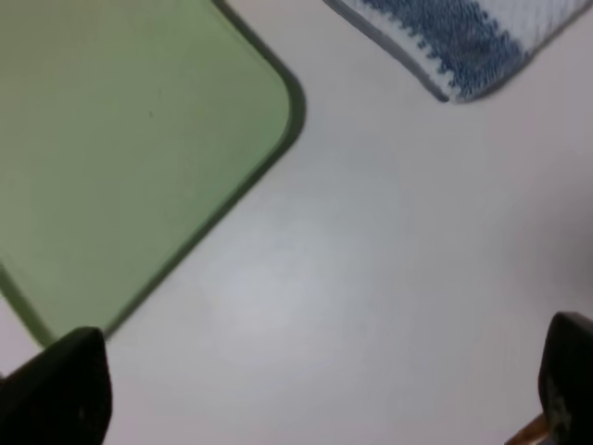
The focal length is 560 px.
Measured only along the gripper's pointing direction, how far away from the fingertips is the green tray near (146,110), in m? 0.295 m
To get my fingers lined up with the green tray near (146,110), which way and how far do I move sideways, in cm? left 11.0 cm
